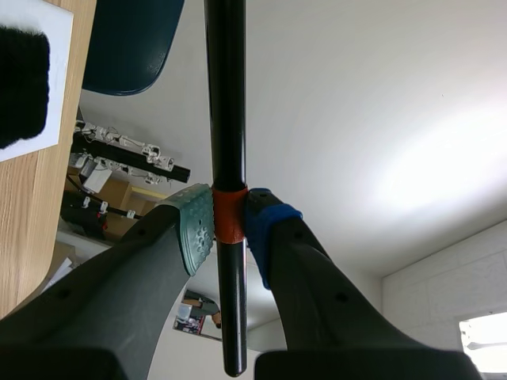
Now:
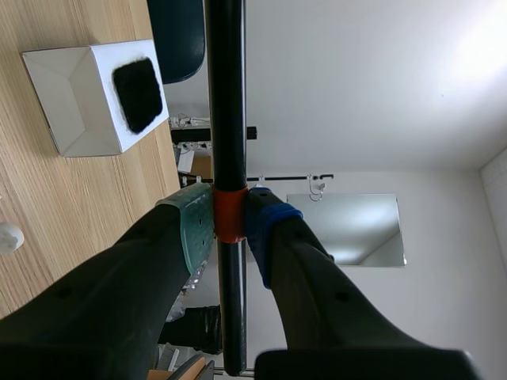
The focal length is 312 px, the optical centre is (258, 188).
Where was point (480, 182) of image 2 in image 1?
[380, 289]
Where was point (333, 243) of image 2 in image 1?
hidden
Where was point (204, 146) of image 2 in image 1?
[126, 169]
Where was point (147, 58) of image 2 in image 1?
[42, 37]
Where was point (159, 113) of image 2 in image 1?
[32, 137]
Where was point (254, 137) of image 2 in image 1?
[184, 180]
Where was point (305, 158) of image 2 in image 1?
hidden
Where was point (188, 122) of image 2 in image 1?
[117, 139]
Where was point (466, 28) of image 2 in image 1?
[410, 153]
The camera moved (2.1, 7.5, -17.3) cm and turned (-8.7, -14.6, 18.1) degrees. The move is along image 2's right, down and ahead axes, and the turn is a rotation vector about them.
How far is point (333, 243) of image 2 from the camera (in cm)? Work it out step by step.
Match in image 1: hidden, so can't triangulate
Depth by eye ≈ 258.0 cm
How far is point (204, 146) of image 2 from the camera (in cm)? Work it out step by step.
Match in image 1: (126, 169)
Lens distortion: small
Corrected for the turn = (126, 169) rotated by (8.7, 14.6, -18.1) degrees = (204, 152)
Parallax in y = 152 - 146 = 6 px, too small to triangulate
Depth by eye ≈ 221.7 cm
